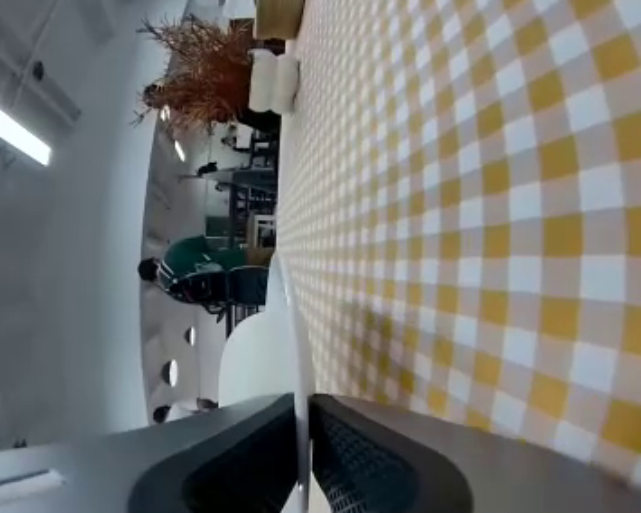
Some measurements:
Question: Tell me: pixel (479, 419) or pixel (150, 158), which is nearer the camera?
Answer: pixel (479, 419)

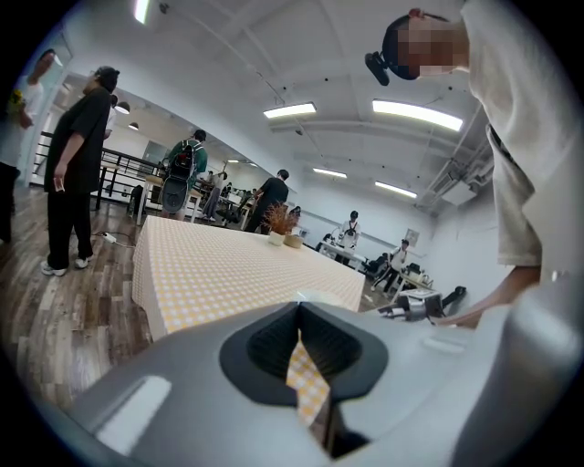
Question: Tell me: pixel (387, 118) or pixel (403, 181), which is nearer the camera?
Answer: pixel (387, 118)

